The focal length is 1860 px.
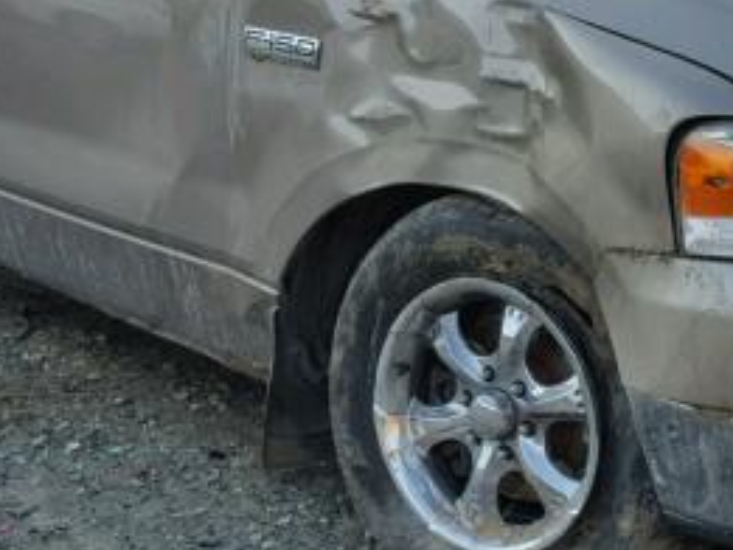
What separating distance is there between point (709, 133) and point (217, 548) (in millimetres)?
1576

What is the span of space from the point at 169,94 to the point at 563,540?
1.36 metres

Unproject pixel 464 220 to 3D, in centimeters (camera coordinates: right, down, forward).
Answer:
(19, -10, 352)

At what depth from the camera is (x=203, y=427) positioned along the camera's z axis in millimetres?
4820

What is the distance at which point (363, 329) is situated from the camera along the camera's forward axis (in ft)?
12.4

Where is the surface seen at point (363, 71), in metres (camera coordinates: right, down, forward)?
(-0.01, -0.40, 3.66)

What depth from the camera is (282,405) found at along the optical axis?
4.09 m

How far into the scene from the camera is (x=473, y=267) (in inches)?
139

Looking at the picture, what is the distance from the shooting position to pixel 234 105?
157 inches

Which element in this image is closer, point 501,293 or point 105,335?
point 501,293

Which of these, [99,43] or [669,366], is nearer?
[669,366]

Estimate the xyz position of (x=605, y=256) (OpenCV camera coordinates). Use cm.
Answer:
(42, -3, 323)

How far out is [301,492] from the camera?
172 inches

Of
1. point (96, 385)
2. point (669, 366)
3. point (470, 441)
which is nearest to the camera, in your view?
point (669, 366)

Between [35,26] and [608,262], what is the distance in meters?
1.88

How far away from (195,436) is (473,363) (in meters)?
1.29

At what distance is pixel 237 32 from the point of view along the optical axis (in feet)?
12.9

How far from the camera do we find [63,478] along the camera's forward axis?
4.52 metres

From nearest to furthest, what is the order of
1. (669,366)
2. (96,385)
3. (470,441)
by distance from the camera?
(669,366)
(470,441)
(96,385)

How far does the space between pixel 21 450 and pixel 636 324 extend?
2.04m

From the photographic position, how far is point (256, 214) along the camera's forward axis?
13.1ft

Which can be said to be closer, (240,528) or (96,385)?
(240,528)

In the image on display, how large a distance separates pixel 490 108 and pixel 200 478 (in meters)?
1.48
